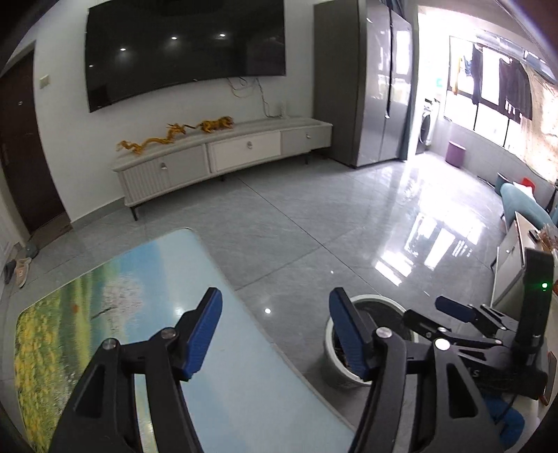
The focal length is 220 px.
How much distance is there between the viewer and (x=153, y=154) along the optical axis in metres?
1.127

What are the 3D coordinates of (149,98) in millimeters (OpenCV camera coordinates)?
(-890, -957, 1080)

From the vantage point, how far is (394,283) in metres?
0.880

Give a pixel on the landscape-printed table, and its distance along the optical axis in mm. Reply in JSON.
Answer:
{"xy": [104, 295], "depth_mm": 292}

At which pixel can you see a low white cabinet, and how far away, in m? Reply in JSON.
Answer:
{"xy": [223, 156], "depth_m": 1.439}

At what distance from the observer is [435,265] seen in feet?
3.100

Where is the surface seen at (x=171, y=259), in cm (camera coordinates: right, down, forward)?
(-19.6, 4.6, 36.8)

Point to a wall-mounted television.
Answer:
(185,49)

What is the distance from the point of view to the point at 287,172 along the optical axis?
5.843 ft

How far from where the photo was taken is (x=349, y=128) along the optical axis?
1691 mm

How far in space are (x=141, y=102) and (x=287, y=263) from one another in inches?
57.34

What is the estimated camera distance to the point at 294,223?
123.0cm

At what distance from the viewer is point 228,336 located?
0.263 metres

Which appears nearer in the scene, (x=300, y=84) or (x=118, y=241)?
(x=118, y=241)

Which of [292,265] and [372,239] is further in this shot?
[372,239]

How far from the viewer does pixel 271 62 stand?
136.4 cm

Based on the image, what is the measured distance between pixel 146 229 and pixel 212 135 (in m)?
0.783

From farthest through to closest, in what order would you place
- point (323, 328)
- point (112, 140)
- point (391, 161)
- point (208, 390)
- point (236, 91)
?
point (391, 161)
point (236, 91)
point (112, 140)
point (323, 328)
point (208, 390)

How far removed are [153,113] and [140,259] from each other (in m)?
1.359

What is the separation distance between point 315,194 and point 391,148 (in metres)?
1.319
